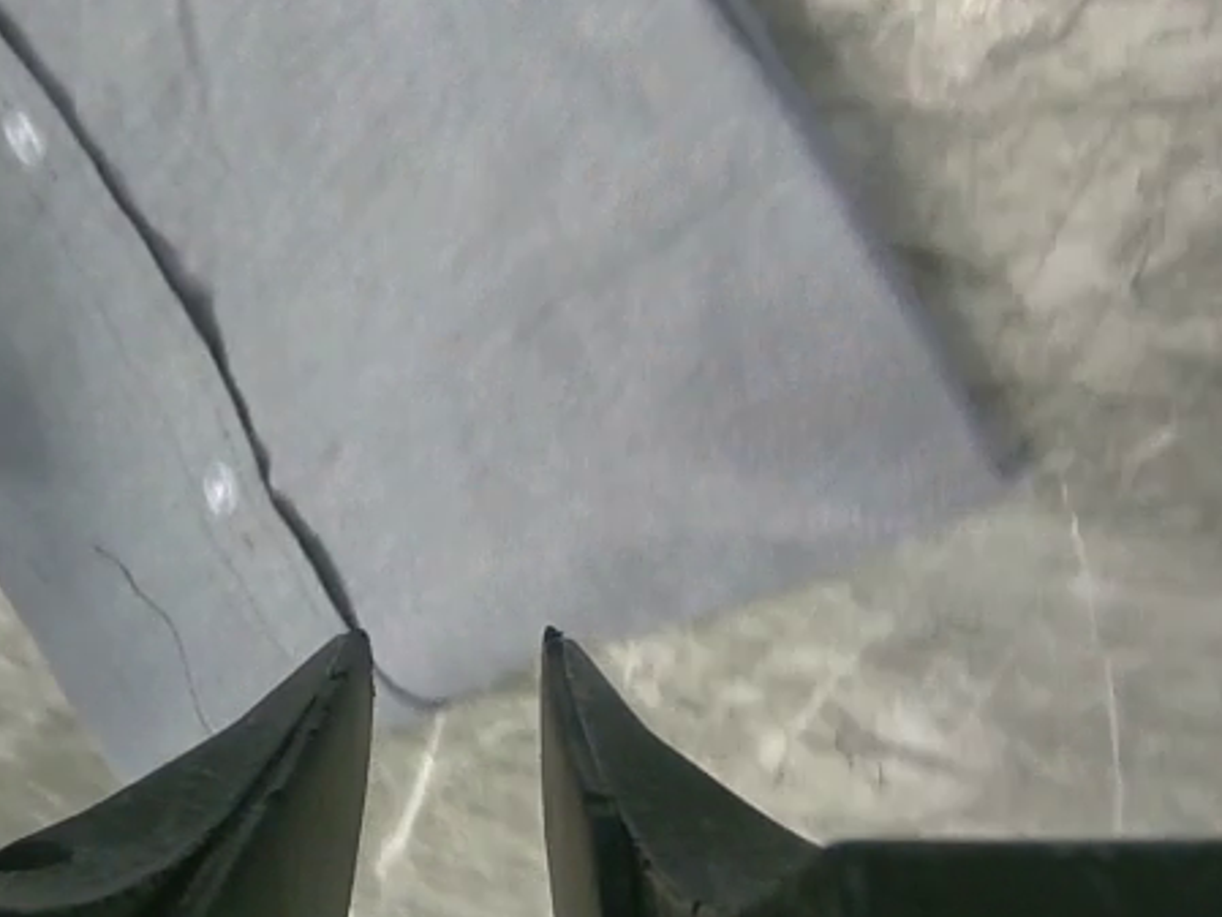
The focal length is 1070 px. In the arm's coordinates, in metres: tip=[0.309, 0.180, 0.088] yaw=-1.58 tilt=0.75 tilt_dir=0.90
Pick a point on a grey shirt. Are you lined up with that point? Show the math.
Grey shirt: pixel (314, 254)
Where the gripper would land if it went straight down: (681, 503)
Error right in the picture ≈ -0.080 m
Error up in the picture ≈ 0.038 m
Picture right, in the arm's axes = (cos(yaw), sin(yaw)) = (cos(-1.58), sin(-1.58)) = (-0.009, -1.000)
Picture up, in the arm's axes = (-sin(yaw), cos(yaw)) = (1.000, -0.009)
Move = error right × picture right + error up × picture up = -0.080 × (-0.009, -1.000) + 0.038 × (1.000, -0.009) = (0.039, 0.080) m
New position = tip + move = (0.309, 0.180) + (0.039, 0.080) = (0.348, 0.260) m
Length of the move = √(0.039² + 0.080²) = 0.089 m
Lined up (within 0.02 m)? 0.089 ≥ 0.02, so no
